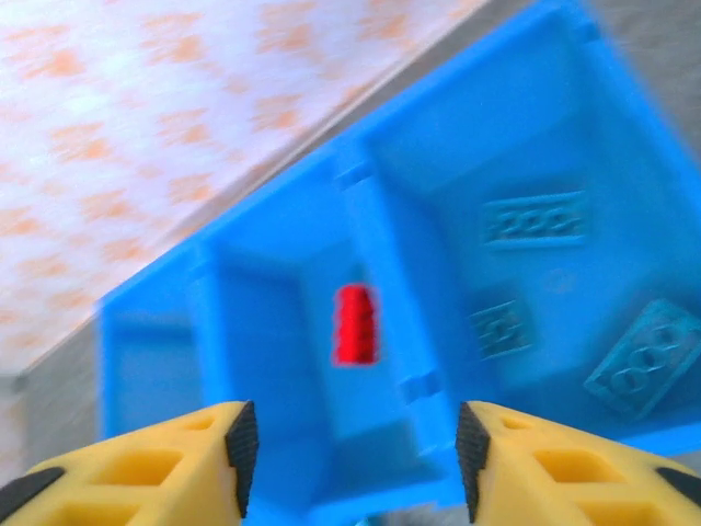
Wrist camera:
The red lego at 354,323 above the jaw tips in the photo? yes
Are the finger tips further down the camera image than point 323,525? no
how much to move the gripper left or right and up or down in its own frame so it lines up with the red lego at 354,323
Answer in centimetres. left: 0.1cm and down: 12.4cm
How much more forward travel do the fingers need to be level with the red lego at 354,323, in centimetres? 21.7cm
